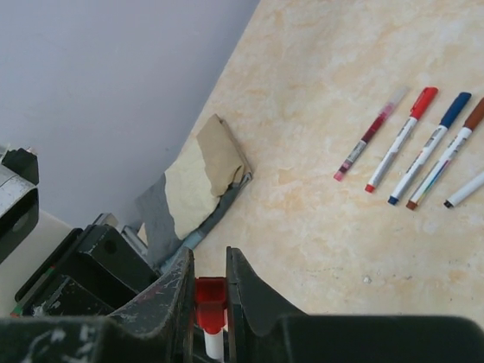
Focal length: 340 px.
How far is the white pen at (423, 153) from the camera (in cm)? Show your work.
Real size ≈ 14.2 cm
Edge pixels: (390, 203), (466, 92)
Size in the image = √((466 - 390)² + (203 - 92)²) = 135 px
Depth = focal length × real size / size in the image = 340 × 14.2 / 135 = 35.8 cm
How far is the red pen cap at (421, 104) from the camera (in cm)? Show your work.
Real size ≈ 4.1 cm
Edge pixels: (413, 117), (433, 86)
Size in the image = √((433 - 413)² + (117 - 86)²) = 37 px
Depth = focal length × real size / size in the image = 340 × 4.1 / 37 = 37.7 cm
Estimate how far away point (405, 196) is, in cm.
37.7
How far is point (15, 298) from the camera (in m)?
0.163
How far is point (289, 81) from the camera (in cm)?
58.5
